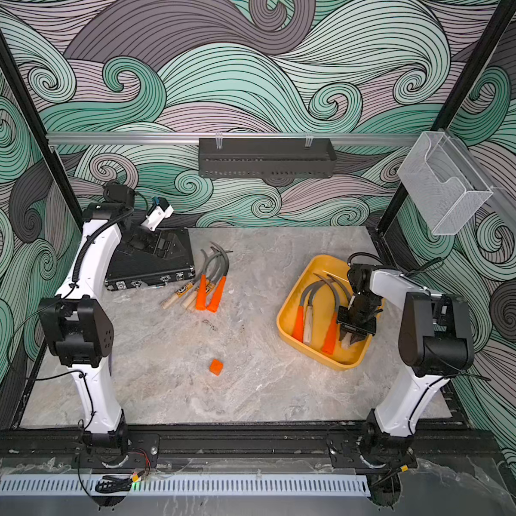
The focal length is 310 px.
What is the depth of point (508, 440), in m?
0.74
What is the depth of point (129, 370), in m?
0.88
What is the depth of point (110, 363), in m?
0.89
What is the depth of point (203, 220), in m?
1.25
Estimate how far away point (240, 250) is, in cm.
118.1
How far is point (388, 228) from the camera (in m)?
1.24
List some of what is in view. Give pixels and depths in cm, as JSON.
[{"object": "small orange block", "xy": [215, 367], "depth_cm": 86.0}]
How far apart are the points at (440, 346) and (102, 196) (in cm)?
109.6
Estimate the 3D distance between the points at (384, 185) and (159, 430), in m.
1.07
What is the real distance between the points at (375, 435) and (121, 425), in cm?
54.2
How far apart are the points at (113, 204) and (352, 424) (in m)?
0.80
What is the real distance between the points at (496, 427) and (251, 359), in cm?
61.5
